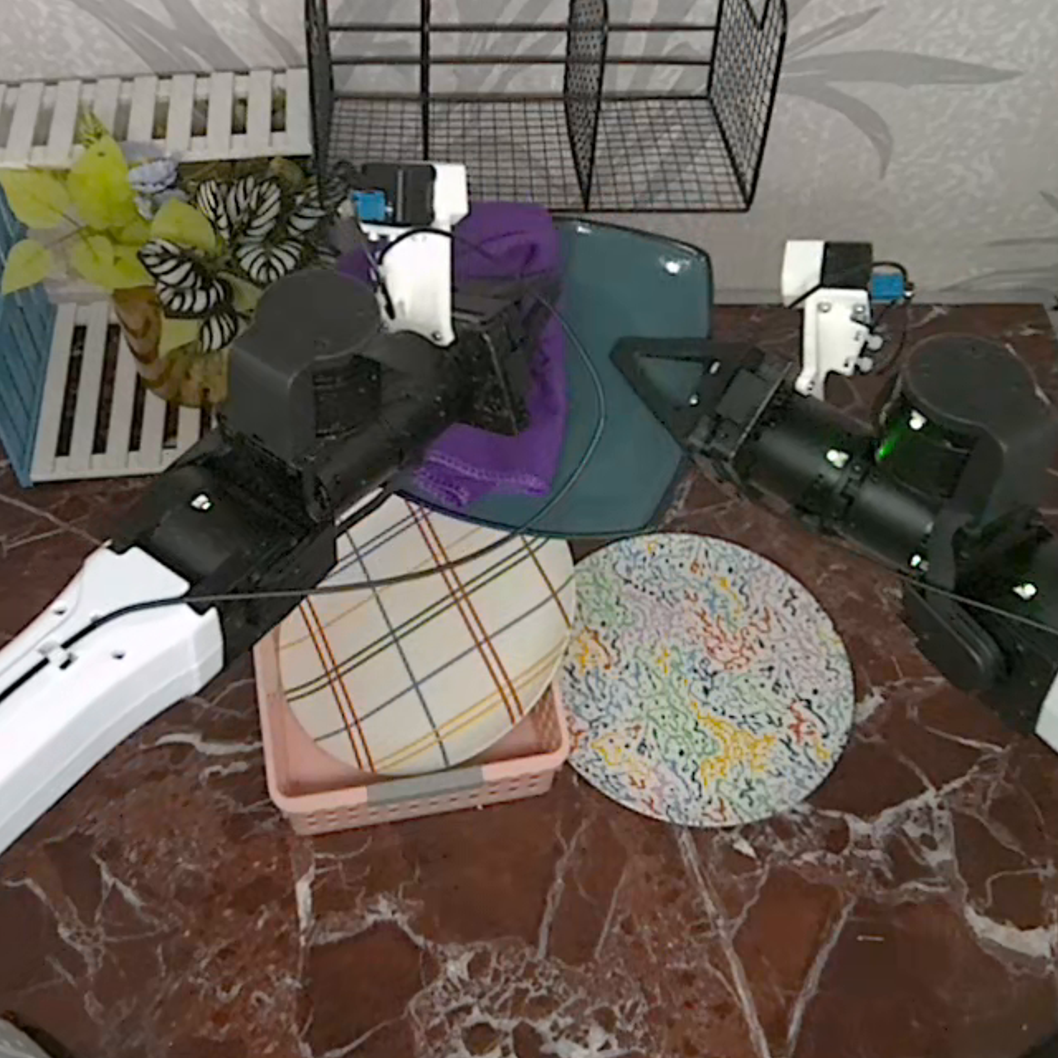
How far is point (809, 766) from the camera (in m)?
0.913
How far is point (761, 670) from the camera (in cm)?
96.8
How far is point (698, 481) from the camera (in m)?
0.673
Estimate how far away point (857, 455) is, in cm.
60.7
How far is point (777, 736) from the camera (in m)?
0.934
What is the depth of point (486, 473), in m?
0.667
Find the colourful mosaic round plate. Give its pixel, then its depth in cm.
(710, 683), 95.9 cm
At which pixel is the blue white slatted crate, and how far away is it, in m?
(47, 371), 1.152 m
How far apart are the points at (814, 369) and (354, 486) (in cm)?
24.7
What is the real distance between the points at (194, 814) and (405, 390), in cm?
45.8
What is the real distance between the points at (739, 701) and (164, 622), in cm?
58.1
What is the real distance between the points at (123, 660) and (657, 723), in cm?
55.0
